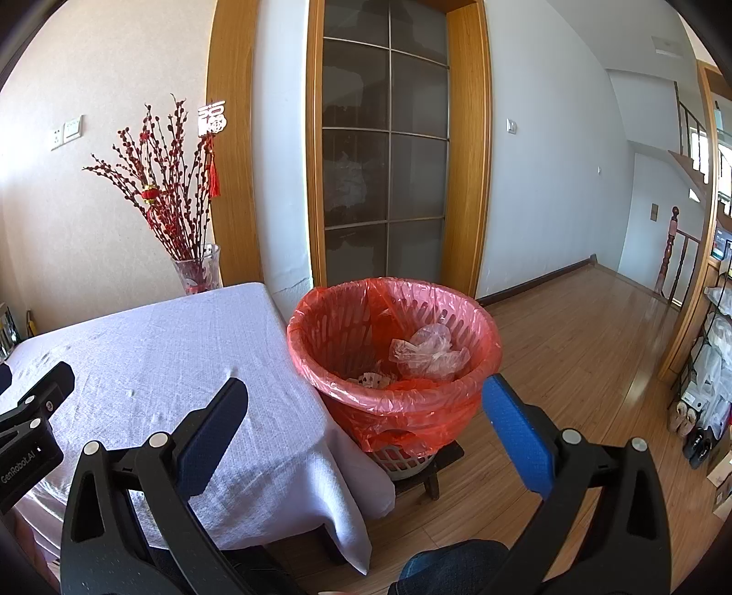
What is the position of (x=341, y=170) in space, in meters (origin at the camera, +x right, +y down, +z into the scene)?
(-0.118, -0.631, 1.299)

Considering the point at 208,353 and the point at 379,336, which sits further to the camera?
the point at 379,336

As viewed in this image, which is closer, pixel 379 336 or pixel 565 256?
pixel 379 336

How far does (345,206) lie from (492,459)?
132.6cm

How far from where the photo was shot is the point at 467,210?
1521 mm

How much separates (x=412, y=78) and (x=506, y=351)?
1.617 metres

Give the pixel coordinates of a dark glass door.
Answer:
(384,151)

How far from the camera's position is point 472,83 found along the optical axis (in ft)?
3.828

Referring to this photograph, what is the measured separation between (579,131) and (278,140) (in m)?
2.647

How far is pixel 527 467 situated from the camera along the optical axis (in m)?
0.065

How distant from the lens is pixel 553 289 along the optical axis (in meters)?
2.114

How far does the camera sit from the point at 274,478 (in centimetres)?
19.8

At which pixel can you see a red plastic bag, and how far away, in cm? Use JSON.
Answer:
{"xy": [394, 398], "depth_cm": 25.0}

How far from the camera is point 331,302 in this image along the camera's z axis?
44.4 centimetres

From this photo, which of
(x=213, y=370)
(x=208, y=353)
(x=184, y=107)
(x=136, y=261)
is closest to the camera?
(x=213, y=370)

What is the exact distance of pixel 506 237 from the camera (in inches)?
65.71

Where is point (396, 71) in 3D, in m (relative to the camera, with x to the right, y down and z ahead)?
(0.169, -1.228, 1.160)

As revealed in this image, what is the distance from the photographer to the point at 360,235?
1503mm

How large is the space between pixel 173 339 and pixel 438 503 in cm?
87.3
